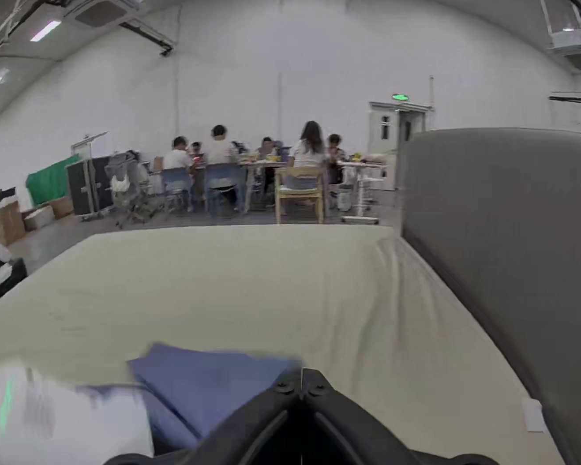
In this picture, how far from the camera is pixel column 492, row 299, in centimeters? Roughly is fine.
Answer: ~48 centimeters.
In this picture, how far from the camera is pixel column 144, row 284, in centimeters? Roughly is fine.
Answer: ~78 centimeters.
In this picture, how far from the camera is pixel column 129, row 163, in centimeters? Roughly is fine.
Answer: ~344 centimeters.
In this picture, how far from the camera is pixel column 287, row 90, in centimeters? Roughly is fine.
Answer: ~536 centimeters.
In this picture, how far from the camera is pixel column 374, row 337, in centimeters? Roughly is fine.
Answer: ~52 centimeters.
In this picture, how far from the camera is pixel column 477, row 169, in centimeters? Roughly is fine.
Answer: ~56 centimeters.
